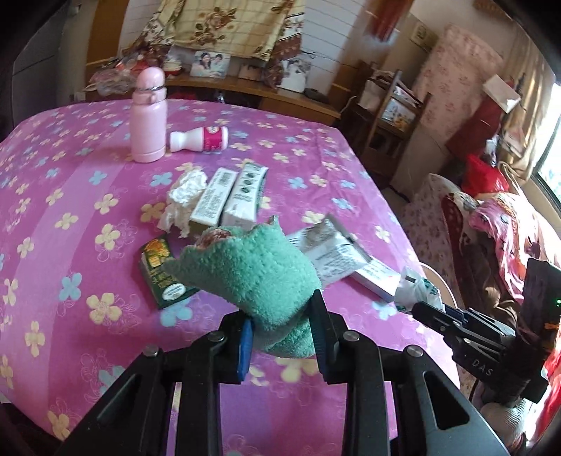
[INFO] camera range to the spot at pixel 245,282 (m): 0.085
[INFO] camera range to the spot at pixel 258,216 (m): 0.305
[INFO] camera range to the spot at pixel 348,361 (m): 0.067
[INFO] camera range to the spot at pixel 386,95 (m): 1.027
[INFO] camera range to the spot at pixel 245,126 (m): 0.517
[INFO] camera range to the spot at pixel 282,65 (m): 1.102
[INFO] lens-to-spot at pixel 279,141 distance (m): 0.503
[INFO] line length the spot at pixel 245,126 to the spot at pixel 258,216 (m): 0.352
